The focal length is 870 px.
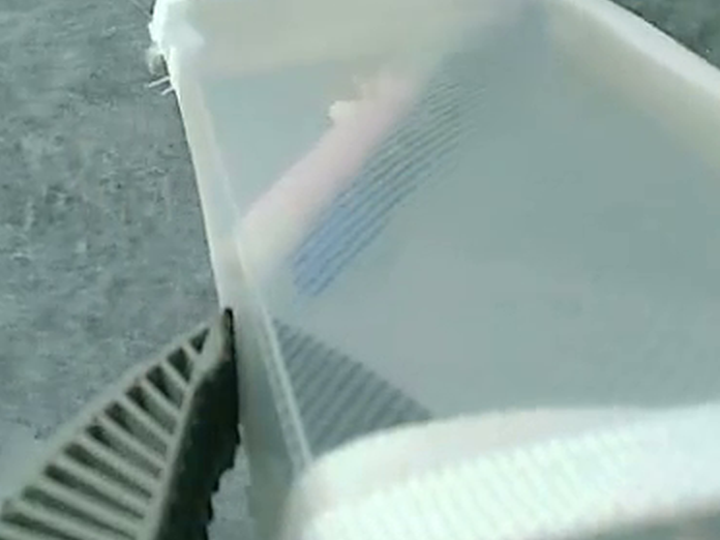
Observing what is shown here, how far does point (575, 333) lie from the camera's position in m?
0.232

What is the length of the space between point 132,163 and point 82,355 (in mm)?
57

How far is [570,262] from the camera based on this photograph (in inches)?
9.48

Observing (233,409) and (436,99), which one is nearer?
(233,409)

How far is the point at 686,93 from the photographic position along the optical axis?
249mm

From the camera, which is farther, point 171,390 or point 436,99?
point 436,99

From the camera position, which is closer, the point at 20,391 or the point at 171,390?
the point at 171,390

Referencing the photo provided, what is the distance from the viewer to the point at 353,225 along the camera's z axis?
23.3cm

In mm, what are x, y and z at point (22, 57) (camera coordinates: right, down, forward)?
(-99, -62, 252)

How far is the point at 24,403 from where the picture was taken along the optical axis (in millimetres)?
250

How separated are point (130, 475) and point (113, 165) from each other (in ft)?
0.552

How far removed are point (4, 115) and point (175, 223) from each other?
2.33 inches

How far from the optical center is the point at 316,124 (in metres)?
0.242

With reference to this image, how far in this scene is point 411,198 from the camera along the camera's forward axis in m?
0.241

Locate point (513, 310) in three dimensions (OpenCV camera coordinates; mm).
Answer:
(41, 11, 233)

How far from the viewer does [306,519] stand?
0.088m

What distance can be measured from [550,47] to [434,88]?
0.122 feet

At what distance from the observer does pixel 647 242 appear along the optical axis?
9.47 inches

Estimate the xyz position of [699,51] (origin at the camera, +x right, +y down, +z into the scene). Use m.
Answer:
(0.099, -0.064, 0.258)

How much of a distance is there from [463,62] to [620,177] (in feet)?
0.184

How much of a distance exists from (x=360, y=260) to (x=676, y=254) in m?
0.085
